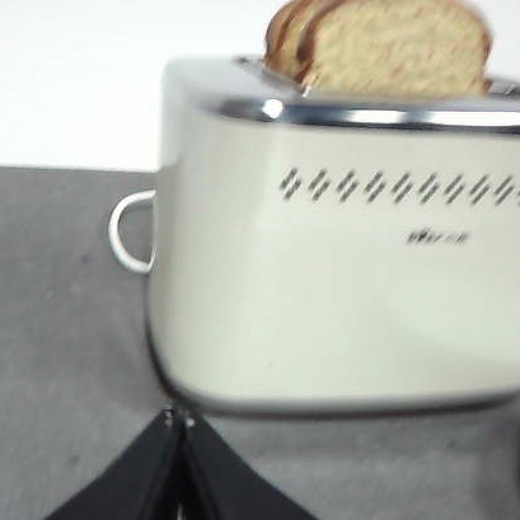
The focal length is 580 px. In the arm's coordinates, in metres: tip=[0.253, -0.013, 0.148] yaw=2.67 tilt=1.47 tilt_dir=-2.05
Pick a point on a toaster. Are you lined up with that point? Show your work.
Toaster: pixel (360, 243)
Where the gripper would land if lowered straight down: below the image
Gap right in the image ≈ 0.090 m
Gap up in the image ≈ 0.158 m
Image right, in the arm's axes = (cos(yaw), sin(yaw)) = (cos(2.67), sin(2.67)) = (-0.891, 0.454)
Image up, in the arm's axes = (-sin(yaw), cos(yaw)) = (-0.454, -0.891)
Move = gap right × image right + gap up × image up = 0.090 × (-0.891, 0.454) + 0.158 × (-0.454, -0.891) = (-0.152, -0.100) m
New position = tip + move = (0.253, -0.013) + (-0.152, -0.100) = (0.101, -0.113) m
Distance to move = √((-0.152)² + (-0.100)²) = 0.182 m
Lined up (within 0.02 m)? 0.182 ≥ 0.02, so no
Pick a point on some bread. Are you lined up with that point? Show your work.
Bread: pixel (398, 48)
Where the gripper would land if lowered straight down: below the image
Gap right in the image ≈ 0.102 m
Gap up in the image ≈ 0.203 m
Image right, in the arm's axes = (cos(yaw), sin(yaw)) = (cos(2.67), sin(2.67)) = (-0.891, 0.454)
Image up, in the arm's axes = (-sin(yaw), cos(yaw)) = (-0.454, -0.891)
Move = gap right × image right + gap up × image up = 0.102 × (-0.891, 0.454) + 0.203 × (-0.454, -0.891) = (-0.183, -0.135) m
New position = tip + move = (0.253, -0.013) + (-0.183, -0.135) = (0.070, -0.148) m
Distance to move = √((-0.183)² + (-0.135)²) = 0.227 m
Lined up (within 0.02 m)? 0.227 ≥ 0.02, so no
